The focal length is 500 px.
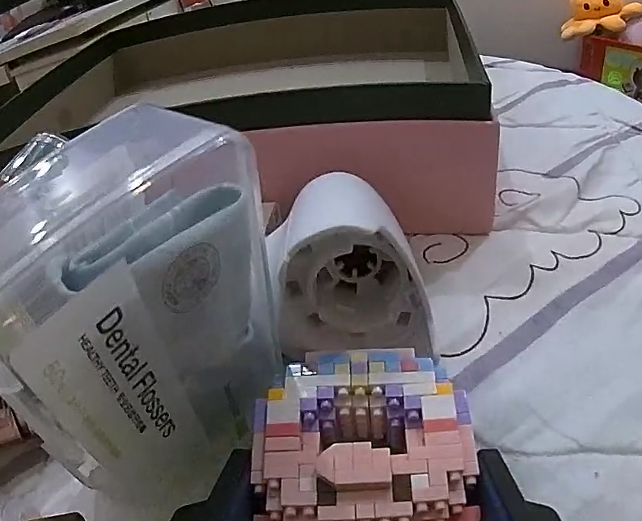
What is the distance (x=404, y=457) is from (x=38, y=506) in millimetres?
109

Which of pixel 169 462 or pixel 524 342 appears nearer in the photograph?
pixel 169 462

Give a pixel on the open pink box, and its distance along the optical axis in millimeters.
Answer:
(373, 153), 169 millimeters

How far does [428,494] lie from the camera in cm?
9.0

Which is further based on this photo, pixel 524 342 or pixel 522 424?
pixel 524 342

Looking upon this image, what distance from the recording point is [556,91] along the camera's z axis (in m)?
0.277

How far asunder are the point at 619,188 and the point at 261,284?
17.4cm

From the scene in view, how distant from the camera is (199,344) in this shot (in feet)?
0.304

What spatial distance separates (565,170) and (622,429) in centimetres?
13.5

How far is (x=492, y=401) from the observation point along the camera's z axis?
0.125 meters

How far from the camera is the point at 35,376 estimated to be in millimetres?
66

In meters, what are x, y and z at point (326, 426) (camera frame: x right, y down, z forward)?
(0.001, 0.036, 0.104)

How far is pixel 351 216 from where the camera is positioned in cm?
12.1

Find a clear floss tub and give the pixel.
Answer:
[106, 302]

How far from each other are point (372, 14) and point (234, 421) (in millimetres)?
322

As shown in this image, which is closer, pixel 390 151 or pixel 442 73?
pixel 390 151

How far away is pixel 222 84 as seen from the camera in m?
0.350

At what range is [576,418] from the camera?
11.5cm

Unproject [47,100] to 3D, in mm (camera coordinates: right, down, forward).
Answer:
(-195, -121, 306)
